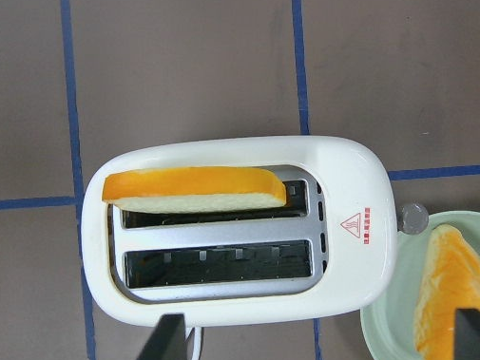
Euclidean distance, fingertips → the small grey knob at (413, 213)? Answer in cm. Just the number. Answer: 18.5
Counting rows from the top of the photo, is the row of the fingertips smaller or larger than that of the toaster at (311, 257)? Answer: larger
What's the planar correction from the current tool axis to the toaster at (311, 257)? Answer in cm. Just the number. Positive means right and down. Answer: 0.6, 2.3
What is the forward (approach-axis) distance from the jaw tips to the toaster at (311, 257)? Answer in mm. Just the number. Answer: 146
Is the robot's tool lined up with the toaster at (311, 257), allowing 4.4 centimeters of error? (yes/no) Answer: yes
